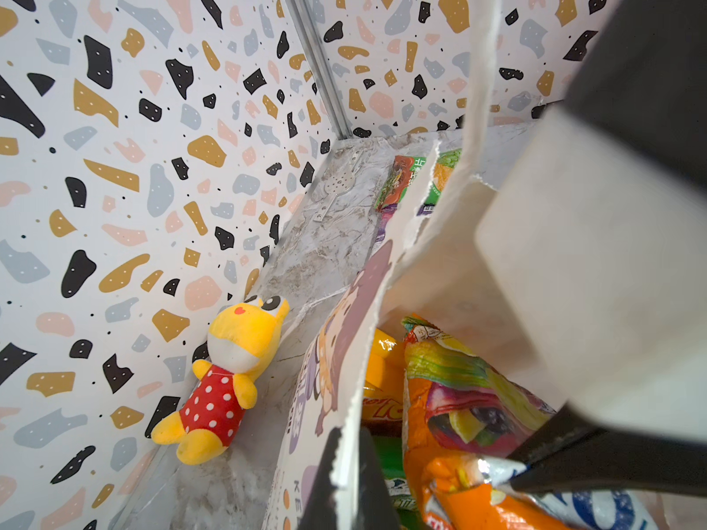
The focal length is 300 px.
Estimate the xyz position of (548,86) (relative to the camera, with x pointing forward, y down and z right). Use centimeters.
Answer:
(55.4, -30.2, 35.5)

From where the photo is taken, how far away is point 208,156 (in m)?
0.467

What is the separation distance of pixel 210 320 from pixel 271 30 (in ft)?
1.623

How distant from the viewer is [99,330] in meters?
0.358

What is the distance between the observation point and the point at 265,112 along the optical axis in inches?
21.94

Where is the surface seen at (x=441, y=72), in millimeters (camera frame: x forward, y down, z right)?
(602, -353, 174)

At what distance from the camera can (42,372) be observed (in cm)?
31.5

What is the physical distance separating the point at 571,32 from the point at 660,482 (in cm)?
64.3

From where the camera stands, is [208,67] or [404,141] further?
[404,141]

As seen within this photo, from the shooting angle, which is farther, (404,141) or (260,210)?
(404,141)

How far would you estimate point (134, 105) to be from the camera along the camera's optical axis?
1.233ft

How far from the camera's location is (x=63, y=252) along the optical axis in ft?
1.069

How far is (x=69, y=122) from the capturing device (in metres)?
0.325

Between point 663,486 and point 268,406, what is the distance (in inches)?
15.38

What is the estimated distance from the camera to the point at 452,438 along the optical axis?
127 millimetres

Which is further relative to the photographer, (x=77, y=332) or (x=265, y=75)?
(x=265, y=75)

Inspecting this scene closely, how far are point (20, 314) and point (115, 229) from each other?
12.0cm
